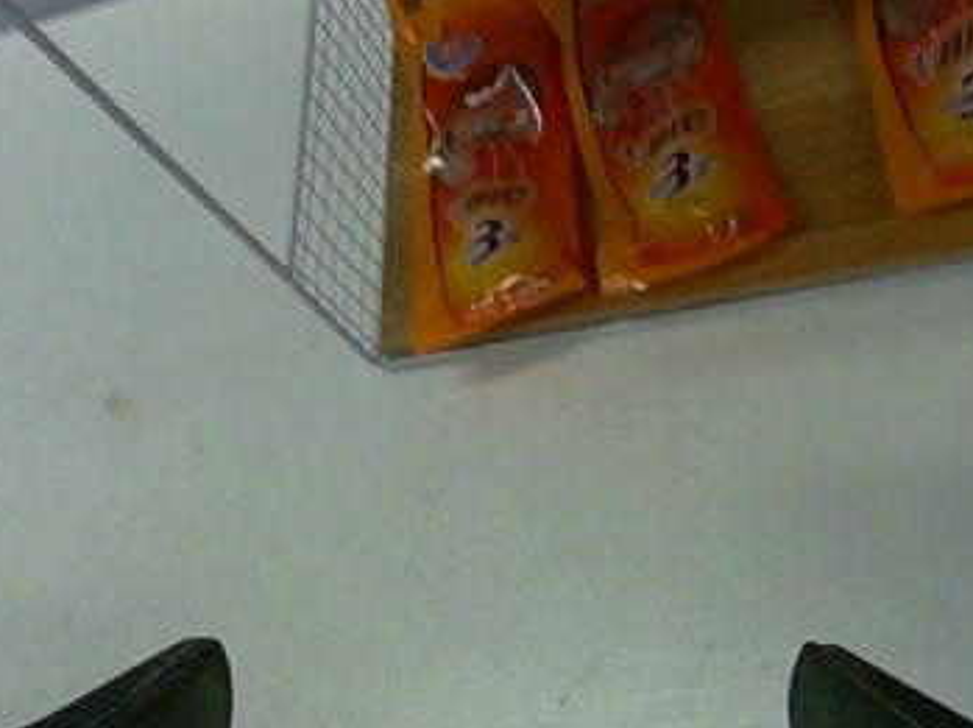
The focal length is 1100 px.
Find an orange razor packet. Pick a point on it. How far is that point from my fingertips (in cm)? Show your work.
Where the fingertips would meet: pixel (488, 645), depth ≈ 14.9 cm
Orange razor packet: pixel (687, 188), depth ≈ 41.5 cm
Ahead = object depth - fingertip depth = 41.5 - 14.9 = 26.6 cm
Right of the fingertips ≈ 7.0 cm
Down from the fingertips ≈ -13.9 cm
Distance = √(ahead² + right² + down²) = √(26.6² + 7.0² + (-13.9)²) = 30.8 cm
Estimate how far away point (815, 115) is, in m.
0.430
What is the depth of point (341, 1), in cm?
56.0
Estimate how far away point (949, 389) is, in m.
0.394
